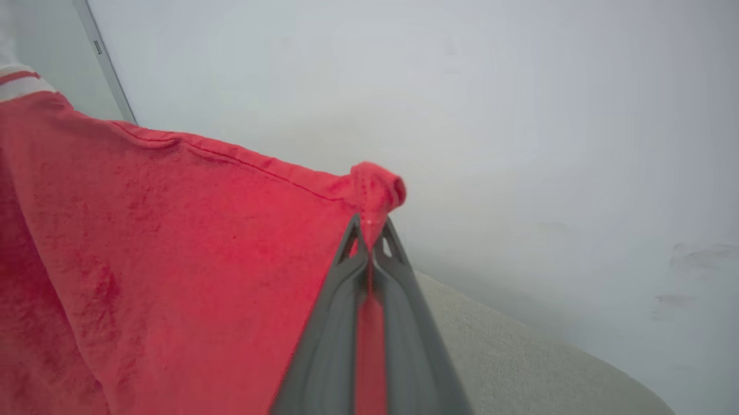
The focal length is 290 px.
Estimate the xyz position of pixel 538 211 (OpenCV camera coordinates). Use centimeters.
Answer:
(28.2, 1.2, 46.3)

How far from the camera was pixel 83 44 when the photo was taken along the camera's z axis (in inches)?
30.91

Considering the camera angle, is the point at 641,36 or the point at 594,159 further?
the point at 594,159

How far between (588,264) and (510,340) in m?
0.211

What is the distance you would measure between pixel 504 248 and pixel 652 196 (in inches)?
8.94

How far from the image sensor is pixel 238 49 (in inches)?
23.10

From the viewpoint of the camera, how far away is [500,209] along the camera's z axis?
0.492 meters

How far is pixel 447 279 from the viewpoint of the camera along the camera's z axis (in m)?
0.630

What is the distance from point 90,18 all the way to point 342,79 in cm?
86.6

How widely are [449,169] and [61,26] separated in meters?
1.104

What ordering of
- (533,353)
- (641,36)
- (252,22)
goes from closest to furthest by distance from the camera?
(641,36) → (533,353) → (252,22)

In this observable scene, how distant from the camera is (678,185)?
1.155 ft

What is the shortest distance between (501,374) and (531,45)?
1.374 feet

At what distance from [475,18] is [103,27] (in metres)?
1.048

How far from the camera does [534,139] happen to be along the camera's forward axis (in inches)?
16.22

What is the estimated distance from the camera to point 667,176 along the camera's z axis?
35.4cm

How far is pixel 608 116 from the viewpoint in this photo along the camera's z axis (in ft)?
1.168

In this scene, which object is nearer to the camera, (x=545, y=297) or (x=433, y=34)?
(x=433, y=34)

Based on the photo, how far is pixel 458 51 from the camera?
1.316ft

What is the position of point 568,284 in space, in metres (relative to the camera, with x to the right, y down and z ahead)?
(0.362, 0.145, 0.501)

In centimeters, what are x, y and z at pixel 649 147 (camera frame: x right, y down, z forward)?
(36.3, -7.4, 34.9)

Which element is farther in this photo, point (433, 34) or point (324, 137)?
point (324, 137)

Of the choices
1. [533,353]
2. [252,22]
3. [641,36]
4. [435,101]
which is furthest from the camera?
[252,22]
